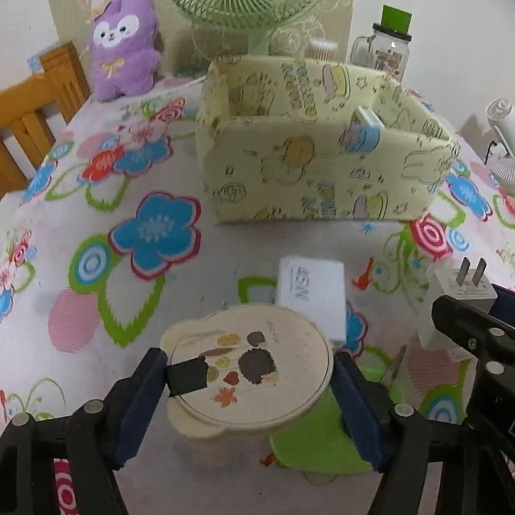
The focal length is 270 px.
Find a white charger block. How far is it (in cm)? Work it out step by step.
Location: (312, 288)
Edges: (275, 295), (346, 303)
Size in the image = sqrt((346 - 275)^2 + (303 - 295)^2) = 71 px
Real size: about 4.6 cm
Distance from the camera = focal length * real size / size in the image = 270 * 4.6 / 71 = 17.5 cm
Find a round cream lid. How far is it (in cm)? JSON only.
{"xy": [250, 372], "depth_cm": 10.7}
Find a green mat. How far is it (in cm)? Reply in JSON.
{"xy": [314, 446], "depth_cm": 14.1}
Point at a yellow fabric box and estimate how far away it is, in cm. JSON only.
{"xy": [314, 178], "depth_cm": 17.8}
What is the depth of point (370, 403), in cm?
7.5
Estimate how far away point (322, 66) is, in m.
0.213
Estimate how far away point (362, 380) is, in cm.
8.9
